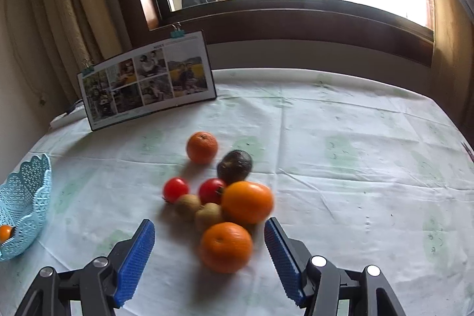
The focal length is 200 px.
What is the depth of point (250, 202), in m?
0.16
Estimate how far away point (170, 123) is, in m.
0.34
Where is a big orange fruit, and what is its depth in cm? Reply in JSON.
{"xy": [226, 246], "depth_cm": 13.0}
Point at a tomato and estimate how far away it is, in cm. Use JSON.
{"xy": [175, 187], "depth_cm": 19.7}
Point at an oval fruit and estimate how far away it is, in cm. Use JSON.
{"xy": [236, 165], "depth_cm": 19.7}
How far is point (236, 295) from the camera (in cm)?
13.0
